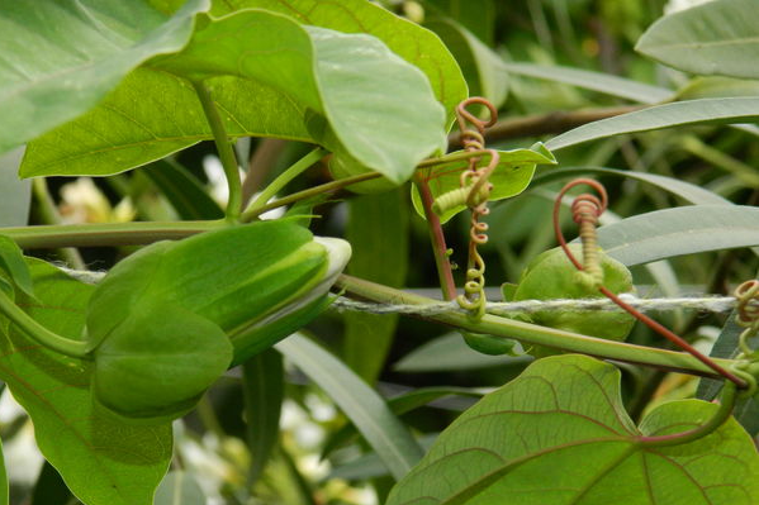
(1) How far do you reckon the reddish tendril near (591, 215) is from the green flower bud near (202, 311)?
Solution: 3.5 inches
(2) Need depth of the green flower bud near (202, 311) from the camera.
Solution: 12.2 inches
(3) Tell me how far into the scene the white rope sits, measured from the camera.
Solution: 13.8 inches
